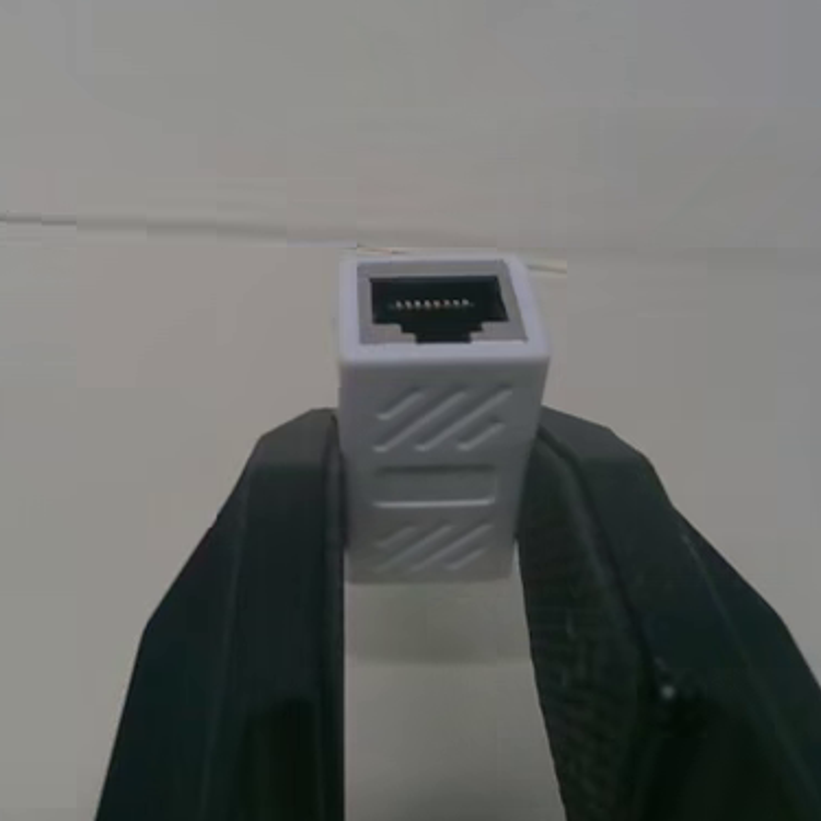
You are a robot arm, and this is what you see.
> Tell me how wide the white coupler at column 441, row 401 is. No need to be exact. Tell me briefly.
In reality, the white coupler at column 441, row 401 is 2cm wide.
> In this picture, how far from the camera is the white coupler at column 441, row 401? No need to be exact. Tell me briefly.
The distance between the lens and the white coupler at column 441, row 401 is 8cm.
